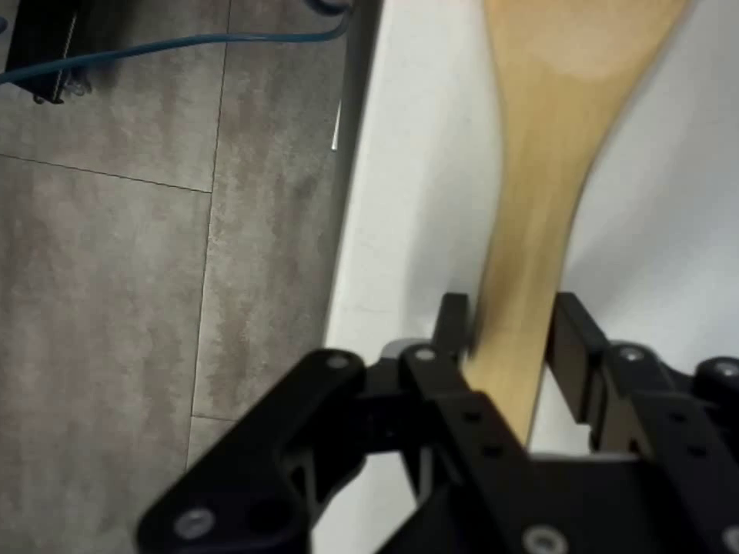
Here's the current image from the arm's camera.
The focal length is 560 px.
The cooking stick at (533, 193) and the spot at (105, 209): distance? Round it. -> 41in
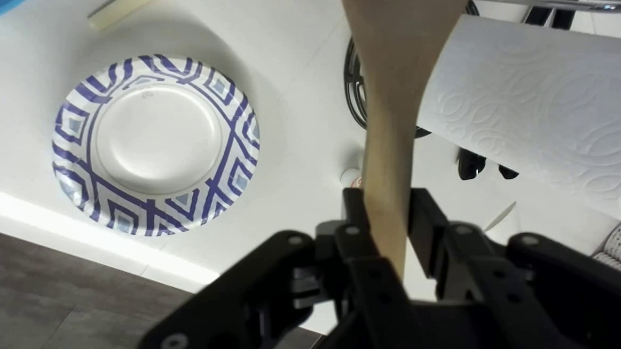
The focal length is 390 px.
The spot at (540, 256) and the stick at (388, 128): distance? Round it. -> 3in
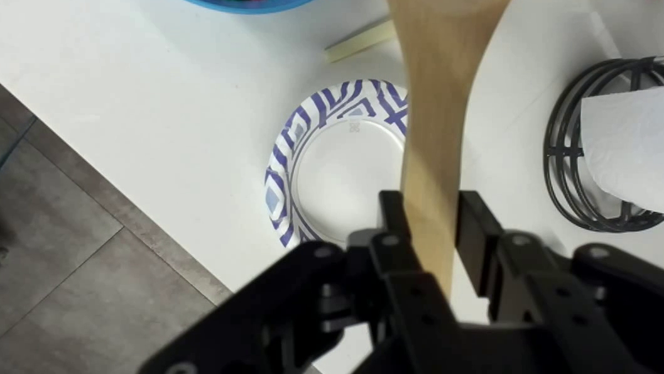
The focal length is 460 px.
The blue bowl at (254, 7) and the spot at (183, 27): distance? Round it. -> 3in
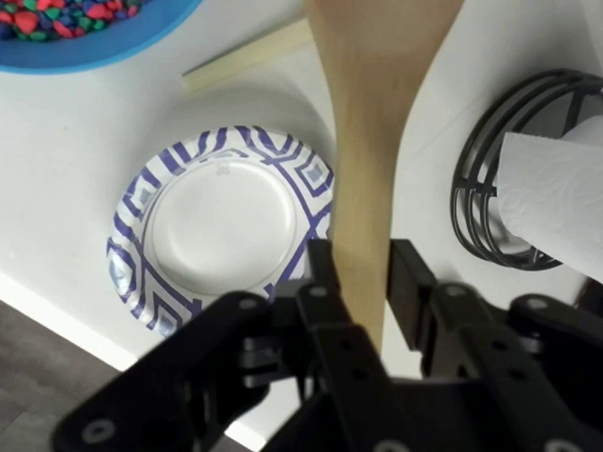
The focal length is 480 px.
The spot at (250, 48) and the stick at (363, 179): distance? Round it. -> 6in
